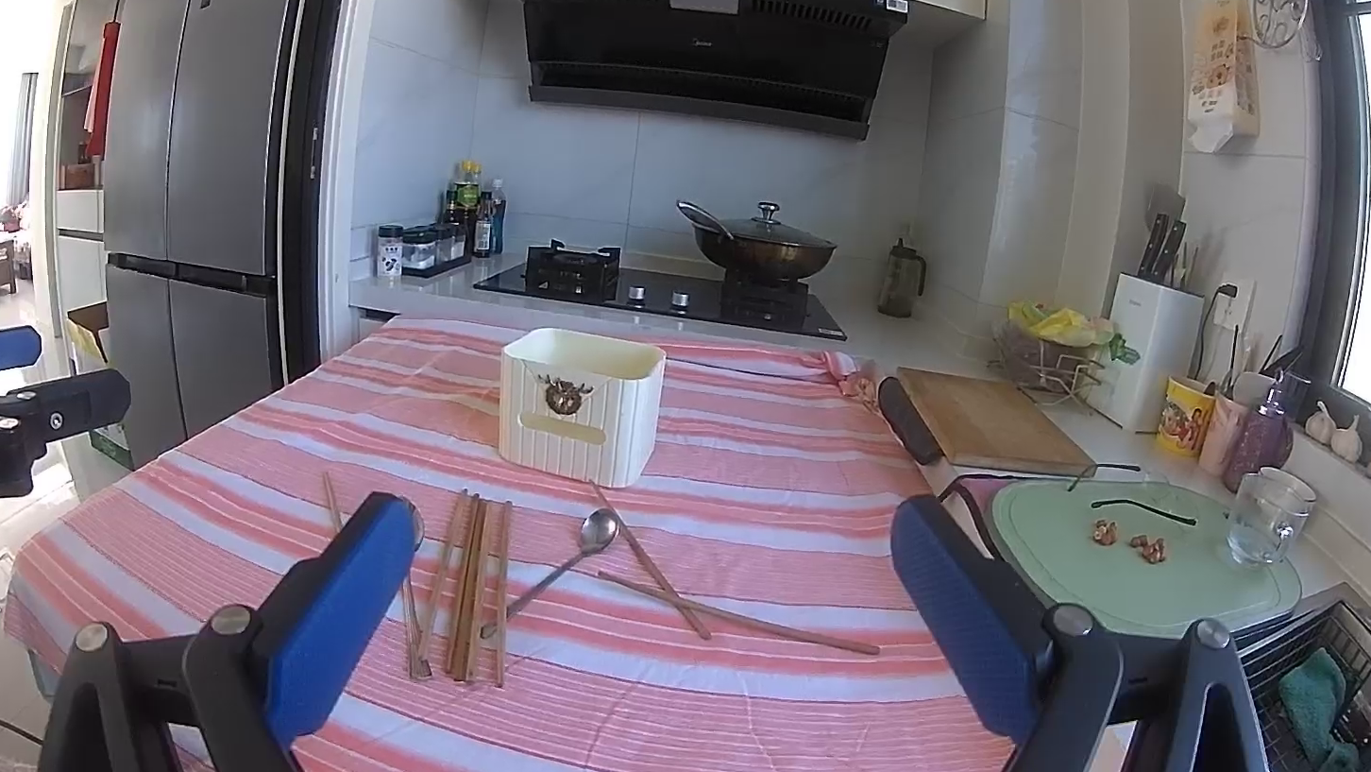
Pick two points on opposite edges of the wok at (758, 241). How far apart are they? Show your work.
Real size ≈ 29.4 cm
Edges: (696, 240), (833, 243)
Size in the image = sqrt((833 - 696)^2 + (243 - 240)^2) = 137 px
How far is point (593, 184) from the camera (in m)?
1.540
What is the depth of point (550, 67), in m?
1.361
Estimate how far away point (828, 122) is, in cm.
133.8
